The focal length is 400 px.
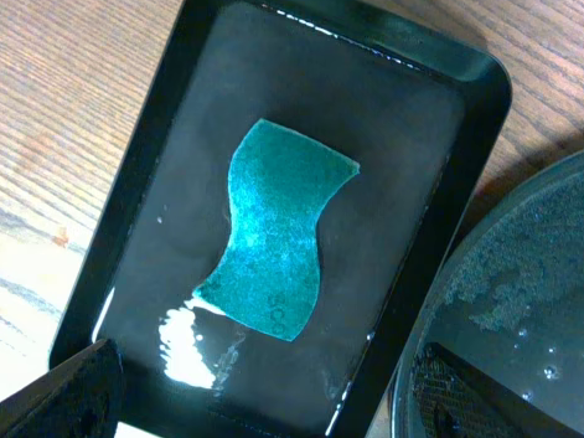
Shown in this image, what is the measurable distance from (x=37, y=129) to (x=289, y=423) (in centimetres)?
25.6

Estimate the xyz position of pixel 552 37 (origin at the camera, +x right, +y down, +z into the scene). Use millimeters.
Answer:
(169, -118, 271)

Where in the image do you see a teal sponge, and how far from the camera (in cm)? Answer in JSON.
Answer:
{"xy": [278, 226], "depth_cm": 23.6}

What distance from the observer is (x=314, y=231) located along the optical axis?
241mm

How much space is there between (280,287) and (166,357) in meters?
0.10

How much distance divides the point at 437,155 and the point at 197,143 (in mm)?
155

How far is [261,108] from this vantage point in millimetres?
258

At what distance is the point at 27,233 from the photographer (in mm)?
255

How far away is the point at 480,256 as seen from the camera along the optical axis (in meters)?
0.27

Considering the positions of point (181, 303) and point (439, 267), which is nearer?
point (439, 267)

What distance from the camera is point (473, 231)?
0.25 meters

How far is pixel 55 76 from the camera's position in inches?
9.88

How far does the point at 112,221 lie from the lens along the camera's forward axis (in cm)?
23.0

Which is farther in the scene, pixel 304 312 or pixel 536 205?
pixel 536 205

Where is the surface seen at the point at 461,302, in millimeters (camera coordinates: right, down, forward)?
(111, 55, 271)

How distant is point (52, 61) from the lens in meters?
0.25

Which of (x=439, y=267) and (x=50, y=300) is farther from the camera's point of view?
(x=50, y=300)

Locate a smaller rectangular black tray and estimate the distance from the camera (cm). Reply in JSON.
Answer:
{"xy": [464, 158], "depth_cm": 25.3}

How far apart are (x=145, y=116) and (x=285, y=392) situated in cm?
19.5
